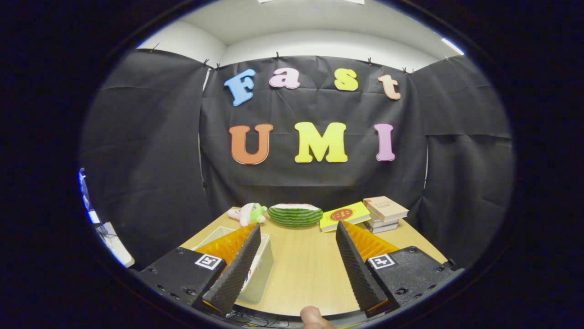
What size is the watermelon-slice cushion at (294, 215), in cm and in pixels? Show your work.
True size: about 29.0 cm
Opposite edges: (268, 215), (322, 215)
Size in the image = 322 - 268 = 54 px
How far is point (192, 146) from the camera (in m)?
0.912
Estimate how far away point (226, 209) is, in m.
1.046
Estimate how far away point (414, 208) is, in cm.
96.5
